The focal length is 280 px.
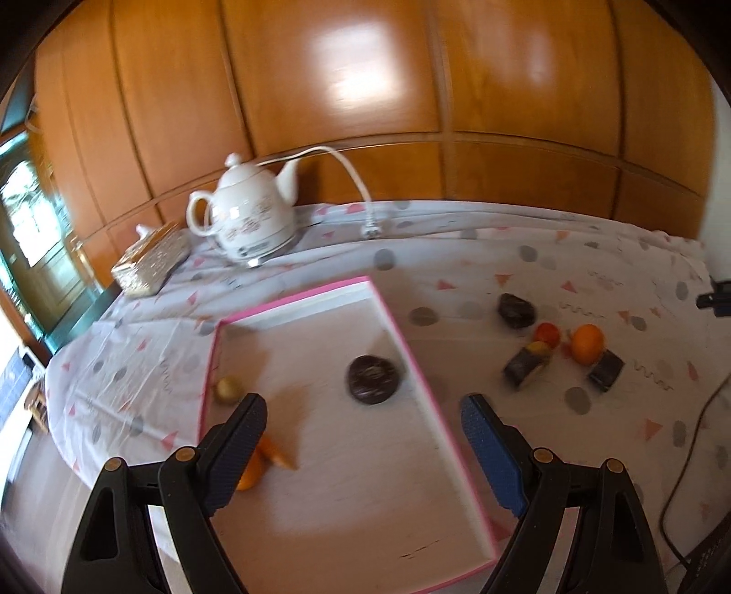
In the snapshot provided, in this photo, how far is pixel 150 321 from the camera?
395 millimetres

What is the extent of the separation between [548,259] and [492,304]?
0.159 m

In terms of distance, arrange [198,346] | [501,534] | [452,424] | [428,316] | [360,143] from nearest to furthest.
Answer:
[501,534] → [452,424] → [428,316] → [198,346] → [360,143]

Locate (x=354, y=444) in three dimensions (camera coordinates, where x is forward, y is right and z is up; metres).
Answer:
(0.201, -0.007, -0.097)

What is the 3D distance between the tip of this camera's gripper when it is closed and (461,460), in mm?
83

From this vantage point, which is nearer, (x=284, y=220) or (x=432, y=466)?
(x=432, y=466)

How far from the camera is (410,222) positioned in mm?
476

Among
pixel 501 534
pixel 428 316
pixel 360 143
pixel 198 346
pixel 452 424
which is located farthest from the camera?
pixel 360 143

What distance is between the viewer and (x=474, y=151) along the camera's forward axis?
41.0 centimetres

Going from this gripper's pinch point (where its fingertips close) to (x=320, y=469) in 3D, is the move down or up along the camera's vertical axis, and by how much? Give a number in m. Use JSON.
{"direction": "down", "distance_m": 0.079}

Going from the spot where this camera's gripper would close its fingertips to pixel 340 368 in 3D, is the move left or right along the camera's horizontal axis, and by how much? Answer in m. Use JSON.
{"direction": "left", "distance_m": 0.021}

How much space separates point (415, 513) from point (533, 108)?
1.922 ft

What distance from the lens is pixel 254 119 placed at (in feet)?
1.395

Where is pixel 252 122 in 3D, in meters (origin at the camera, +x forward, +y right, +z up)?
(0.430, -0.223, 0.395)

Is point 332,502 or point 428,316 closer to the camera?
point 332,502

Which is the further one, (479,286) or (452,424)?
(479,286)

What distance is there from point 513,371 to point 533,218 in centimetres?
35.6

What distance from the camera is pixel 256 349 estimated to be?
29.7 centimetres

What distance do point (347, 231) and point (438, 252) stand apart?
0.605ft

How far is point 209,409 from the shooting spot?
8.62 inches

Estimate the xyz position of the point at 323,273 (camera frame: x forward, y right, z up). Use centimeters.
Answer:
(37.7, -5.5, 6.2)

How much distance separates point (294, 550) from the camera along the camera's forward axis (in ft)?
0.463

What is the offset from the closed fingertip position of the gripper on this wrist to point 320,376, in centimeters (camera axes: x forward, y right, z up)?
(12.6, -4.0, -1.9)

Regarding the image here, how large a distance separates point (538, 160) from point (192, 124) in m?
0.725

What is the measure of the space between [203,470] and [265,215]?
42.8 cm

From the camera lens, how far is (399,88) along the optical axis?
1.171 feet

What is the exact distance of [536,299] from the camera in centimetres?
30.1
